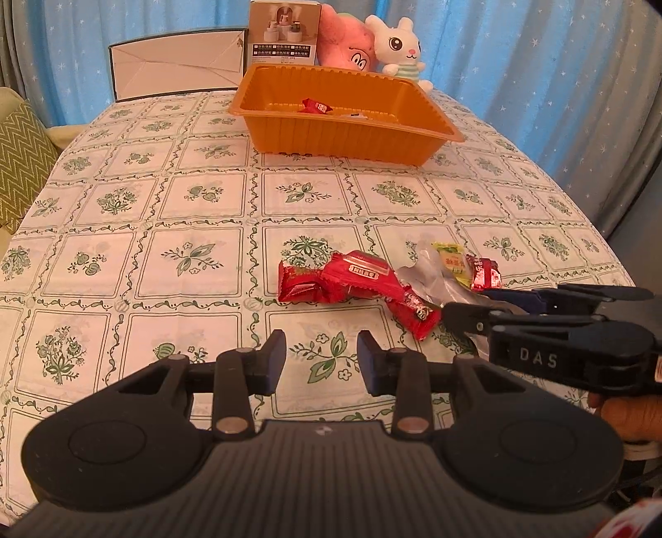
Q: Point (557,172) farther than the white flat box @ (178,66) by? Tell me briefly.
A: That's about 18.9 in.
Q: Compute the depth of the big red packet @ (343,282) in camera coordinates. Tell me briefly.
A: The big red packet @ (343,282) sits about 7.4 in away.
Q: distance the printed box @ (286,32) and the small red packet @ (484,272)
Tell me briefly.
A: Around 21.1 in, point to point.
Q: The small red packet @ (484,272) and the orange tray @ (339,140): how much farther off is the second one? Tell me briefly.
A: By about 3.7 in.
